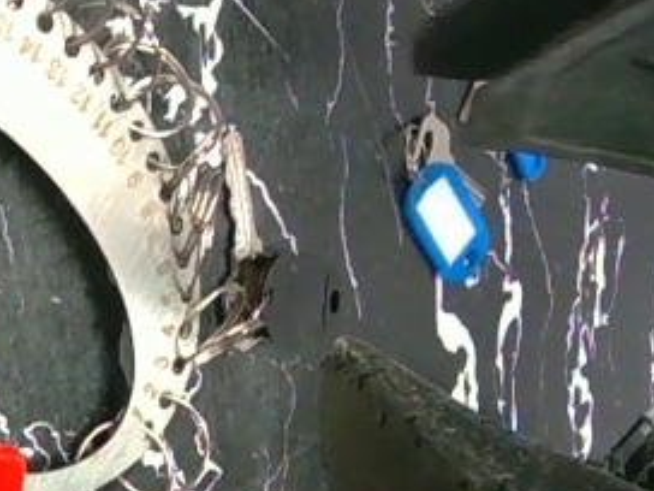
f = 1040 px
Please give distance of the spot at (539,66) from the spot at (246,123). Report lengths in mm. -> 68 millimeters
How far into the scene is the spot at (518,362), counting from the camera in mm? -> 409 millimeters
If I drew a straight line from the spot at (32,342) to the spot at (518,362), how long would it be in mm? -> 243 millimeters
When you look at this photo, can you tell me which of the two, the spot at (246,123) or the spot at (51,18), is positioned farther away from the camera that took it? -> the spot at (246,123)
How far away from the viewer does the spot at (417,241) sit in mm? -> 335 millimeters
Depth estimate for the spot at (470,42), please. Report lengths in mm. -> 276 millimeters
